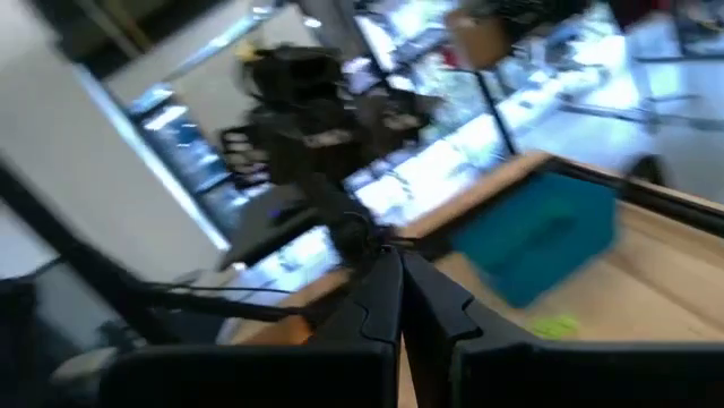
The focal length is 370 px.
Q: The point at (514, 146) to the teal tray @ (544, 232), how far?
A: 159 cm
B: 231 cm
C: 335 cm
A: B: 231 cm
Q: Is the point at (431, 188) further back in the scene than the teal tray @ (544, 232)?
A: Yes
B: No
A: A: Yes
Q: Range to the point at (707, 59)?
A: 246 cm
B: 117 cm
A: A: 246 cm
